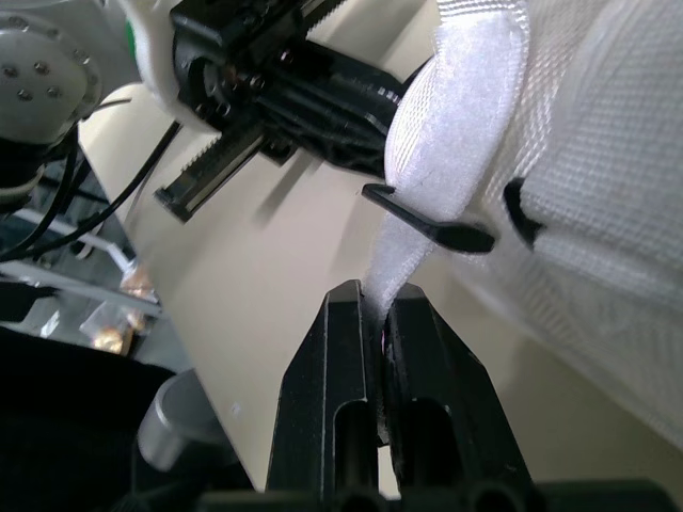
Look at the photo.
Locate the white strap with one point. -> 455,181
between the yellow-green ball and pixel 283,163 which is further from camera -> Not in the image
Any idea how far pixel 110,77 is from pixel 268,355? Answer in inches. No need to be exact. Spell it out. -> Six inches
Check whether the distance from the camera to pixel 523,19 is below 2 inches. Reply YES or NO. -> NO
